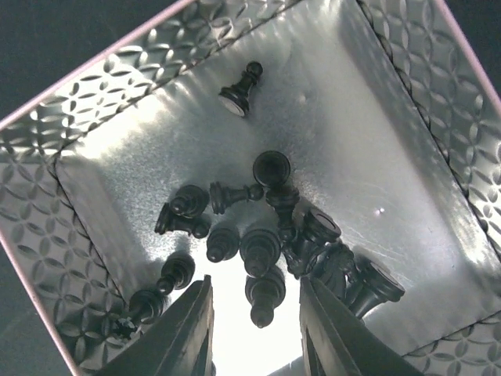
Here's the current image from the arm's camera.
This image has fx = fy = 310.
Lining up the fingers on the black pawn located at (x=223, y=196) means moving them 1.4 centimeters left and 0.9 centimeters up.
The forward offset of the black pawn located at (x=223, y=196) from the gripper's fingertips along the tool axis is 5.1 centimeters.
